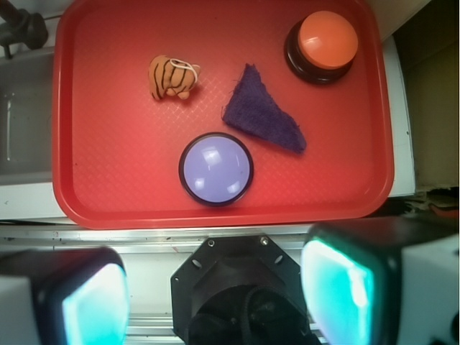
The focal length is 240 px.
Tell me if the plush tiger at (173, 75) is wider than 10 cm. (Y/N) N.
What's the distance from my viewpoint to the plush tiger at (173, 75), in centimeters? Close to 27.2 cm.
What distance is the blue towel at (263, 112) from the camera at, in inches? Looks like 11.2 in.
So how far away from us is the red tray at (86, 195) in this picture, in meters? 0.293 m.
